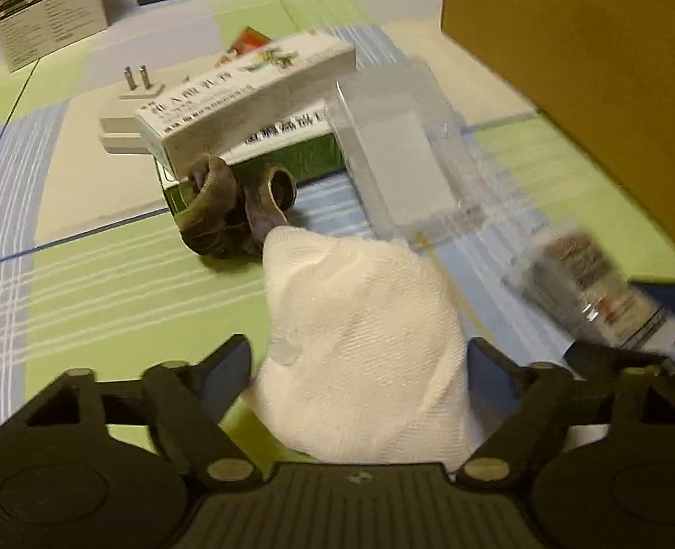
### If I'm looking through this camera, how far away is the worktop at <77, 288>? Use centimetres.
About 20.5 centimetres.

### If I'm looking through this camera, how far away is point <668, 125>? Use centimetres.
About 18.1 centimetres.

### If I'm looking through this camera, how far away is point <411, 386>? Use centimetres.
About 13.0 centimetres.

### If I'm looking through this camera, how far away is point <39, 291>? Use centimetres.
About 20.3 centimetres.

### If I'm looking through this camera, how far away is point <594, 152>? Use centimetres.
About 24.9 centimetres.

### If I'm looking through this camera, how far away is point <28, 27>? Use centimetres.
About 33.1 centimetres.

